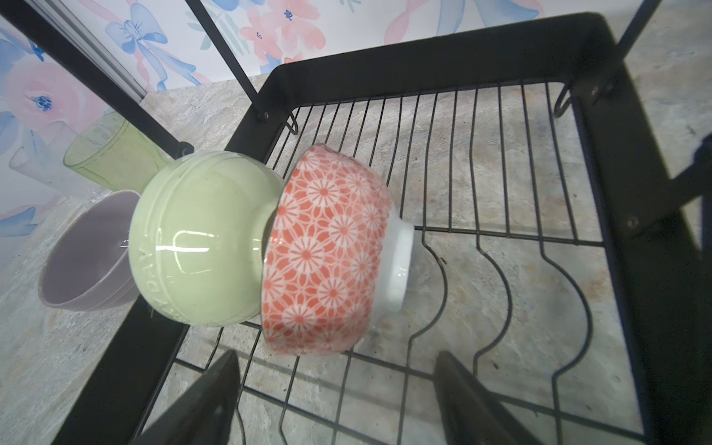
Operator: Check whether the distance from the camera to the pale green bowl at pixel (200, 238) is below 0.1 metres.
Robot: no
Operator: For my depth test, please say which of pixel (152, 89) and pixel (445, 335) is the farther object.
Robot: pixel (152, 89)
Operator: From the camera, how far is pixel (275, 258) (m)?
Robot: 0.099
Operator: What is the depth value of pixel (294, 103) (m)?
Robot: 0.307
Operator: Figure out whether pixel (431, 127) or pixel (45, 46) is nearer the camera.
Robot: pixel (45, 46)
